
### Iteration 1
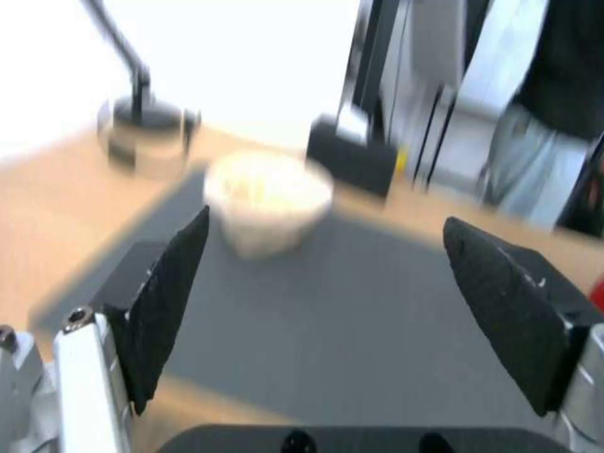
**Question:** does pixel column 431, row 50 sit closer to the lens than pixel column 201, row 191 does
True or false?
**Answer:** false


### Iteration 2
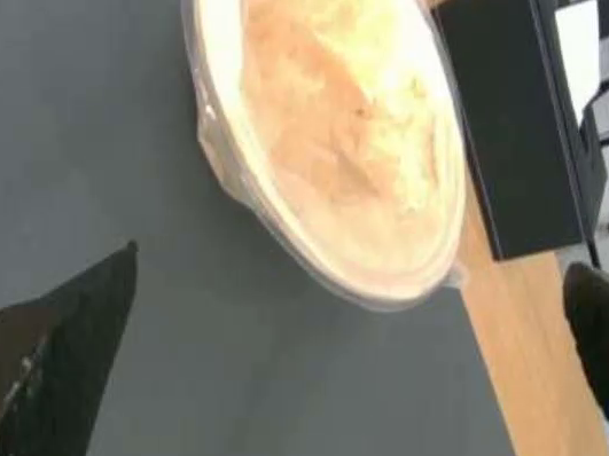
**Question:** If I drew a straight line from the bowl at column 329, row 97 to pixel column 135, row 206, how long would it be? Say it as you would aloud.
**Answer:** twelve centimetres


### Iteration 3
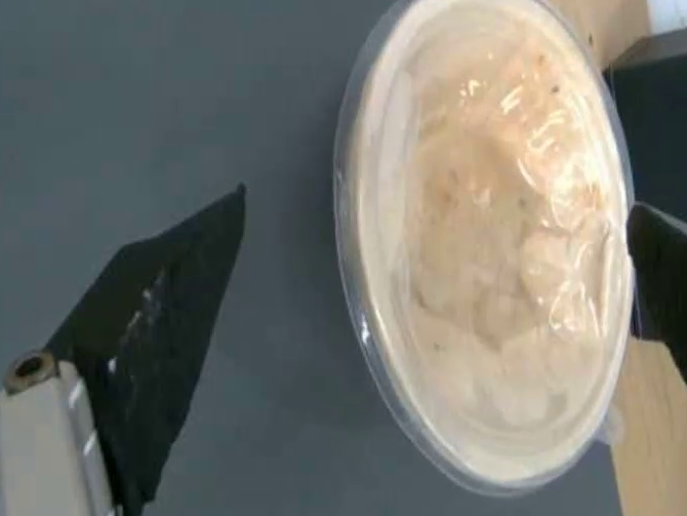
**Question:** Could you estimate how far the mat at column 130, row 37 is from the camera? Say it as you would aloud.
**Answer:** sixteen centimetres

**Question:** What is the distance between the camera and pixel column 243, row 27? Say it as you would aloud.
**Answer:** nineteen centimetres

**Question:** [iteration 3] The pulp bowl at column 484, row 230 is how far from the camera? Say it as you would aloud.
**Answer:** twenty-three centimetres

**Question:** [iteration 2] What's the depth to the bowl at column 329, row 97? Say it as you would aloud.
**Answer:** thirty-two centimetres

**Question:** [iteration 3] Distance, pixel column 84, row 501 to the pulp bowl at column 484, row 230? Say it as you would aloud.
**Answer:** twenty centimetres

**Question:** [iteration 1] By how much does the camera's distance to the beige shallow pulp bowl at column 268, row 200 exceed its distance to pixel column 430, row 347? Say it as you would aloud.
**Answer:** eleven centimetres

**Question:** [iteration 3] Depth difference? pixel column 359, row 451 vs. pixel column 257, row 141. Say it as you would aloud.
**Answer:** four centimetres

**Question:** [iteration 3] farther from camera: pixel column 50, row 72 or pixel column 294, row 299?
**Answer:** pixel column 294, row 299

